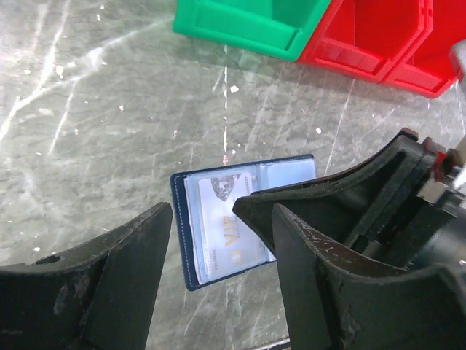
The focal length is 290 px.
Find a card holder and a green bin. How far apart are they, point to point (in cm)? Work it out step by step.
Card holder: pixel (220, 248), depth ~ 26.3 cm
Green bin: pixel (275, 28), depth ~ 24.1 cm
Difference in the image plane ~ 19.7 cm
Depth difference = 26.3 - 24.1 = 2.2 cm
Total distance = sqrt(difference in the image plane**2 + depth difference**2) = sqrt(19.7**2 + 2.2**2) = 19.8 cm
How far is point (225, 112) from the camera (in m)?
0.270
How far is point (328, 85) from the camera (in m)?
0.330
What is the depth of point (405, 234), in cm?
12.9
